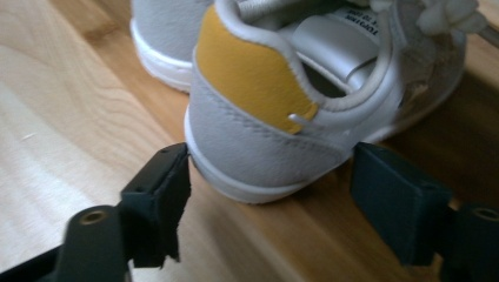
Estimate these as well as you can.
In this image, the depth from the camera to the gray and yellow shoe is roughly 77 millimetres.
